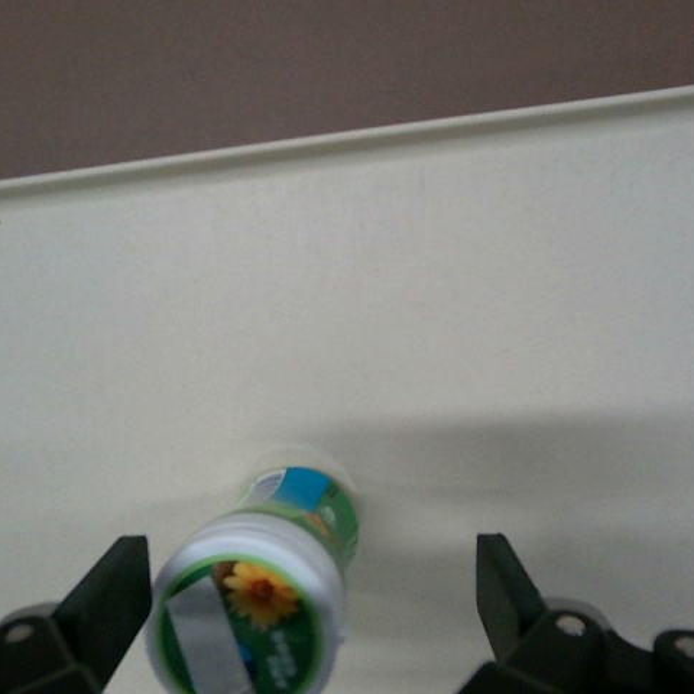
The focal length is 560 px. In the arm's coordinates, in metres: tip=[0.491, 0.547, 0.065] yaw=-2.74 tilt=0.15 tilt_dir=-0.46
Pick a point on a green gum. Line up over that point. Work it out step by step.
Green gum: at (260, 593)
Going straight down, the gripper lands at: (316, 537)
Offset right in the image ~ -0.014 m
Offset up in the image ~ -0.012 m
Image right, in the arm's axes = (cos(yaw), sin(yaw)) = (cos(-2.74), sin(-2.74)) = (-0.920, -0.391)
Image up, in the arm's axes = (-sin(yaw), cos(yaw)) = (0.391, -0.920)
Move = offset right * image right + offset up * image up = -0.014 * (-0.920, -0.391) + (-0.012) * (0.391, -0.920) = (0.008, 0.017) m
Target = tip + move = (0.491, 0.547) + (0.008, 0.017) = (0.499, 0.564) m
Length of the move = sqrt(0.008**2 + 0.017**2) = 0.019 m
Lined up to begin with (within 0.02 m)? 0.019 < 0.02, so yes
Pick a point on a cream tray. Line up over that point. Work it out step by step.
Cream tray: at (532, 289)
Going straight down, the gripper lands at: (316, 537)
Offset right in the image ~ 0.075 m
Offset up in the image ~ 0.075 m
Image right, in the arm's axes = (cos(yaw), sin(yaw)) = (cos(-2.74), sin(-2.74)) = (-0.920, -0.391)
Image up, in the arm's axes = (-sin(yaw), cos(yaw)) = (0.391, -0.920)
Move = offset right * image right + offset up * image up = 0.075 * (-0.920, -0.391) + 0.075 * (0.391, -0.920) = (-0.040, -0.098) m
Target = tip + move = (0.491, 0.547) + (-0.040, -0.098) = (0.451, 0.449) m
Length of the move = sqrt((-0.040)**2 + (-0.098)**2) = 0.106 m
Lined up to begin with (within 0.02 m)? 0.106 >= 0.02, so no
